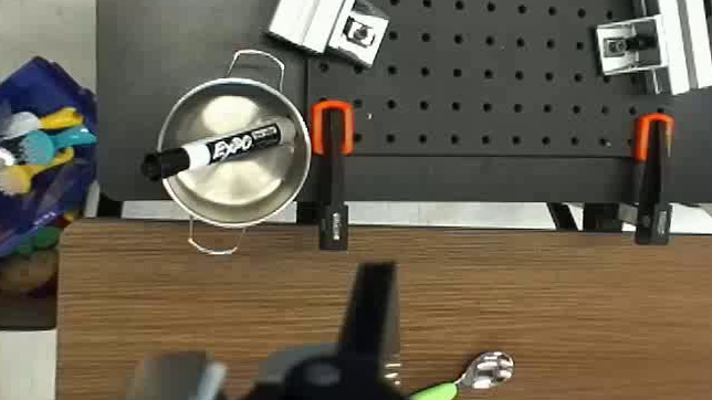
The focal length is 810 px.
From where this photo was taken, how far away is the table at pixel (x=611, y=346)?
70.5 centimetres
What's the distance from my viewpoint to the spot at pixel (x=106, y=69)?
58.2 centimetres
what depth is the spot at pixel (x=208, y=136) at
60.1 centimetres
